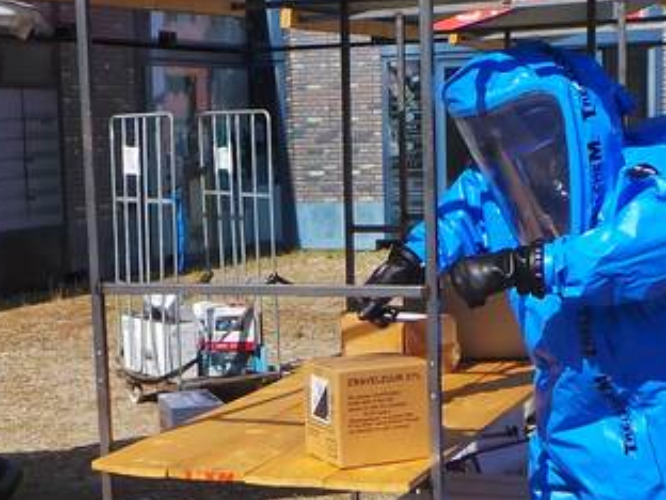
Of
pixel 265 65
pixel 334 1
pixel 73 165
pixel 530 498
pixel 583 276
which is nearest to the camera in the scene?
pixel 583 276

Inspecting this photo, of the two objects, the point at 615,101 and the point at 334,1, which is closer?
the point at 615,101

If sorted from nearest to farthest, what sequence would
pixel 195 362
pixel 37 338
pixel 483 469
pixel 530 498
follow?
pixel 530 498, pixel 483 469, pixel 195 362, pixel 37 338

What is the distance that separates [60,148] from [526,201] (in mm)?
12365

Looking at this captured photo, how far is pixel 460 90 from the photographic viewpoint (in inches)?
144

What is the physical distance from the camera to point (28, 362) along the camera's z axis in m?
11.1

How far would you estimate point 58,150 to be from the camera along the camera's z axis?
15657 mm

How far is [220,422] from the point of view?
432 centimetres

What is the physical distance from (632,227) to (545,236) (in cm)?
49

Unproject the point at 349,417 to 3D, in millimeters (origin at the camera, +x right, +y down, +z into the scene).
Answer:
(42, 434, 3599)

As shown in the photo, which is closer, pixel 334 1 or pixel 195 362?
pixel 334 1

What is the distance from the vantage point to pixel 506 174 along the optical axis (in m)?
3.82

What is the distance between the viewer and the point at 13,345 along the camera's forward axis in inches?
469

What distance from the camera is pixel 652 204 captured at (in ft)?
11.1

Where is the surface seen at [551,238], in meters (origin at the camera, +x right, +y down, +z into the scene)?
(0.60, -0.03, 3.82)

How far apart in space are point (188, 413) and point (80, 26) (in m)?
4.03

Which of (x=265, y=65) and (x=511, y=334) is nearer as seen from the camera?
(x=511, y=334)

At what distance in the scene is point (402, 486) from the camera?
347 cm

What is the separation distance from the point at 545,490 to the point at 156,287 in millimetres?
1213

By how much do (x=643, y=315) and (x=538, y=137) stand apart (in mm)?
553

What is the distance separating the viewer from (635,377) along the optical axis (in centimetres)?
364

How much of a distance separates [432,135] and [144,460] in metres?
1.16

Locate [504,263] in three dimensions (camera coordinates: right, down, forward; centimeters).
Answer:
(44, 4, 352)
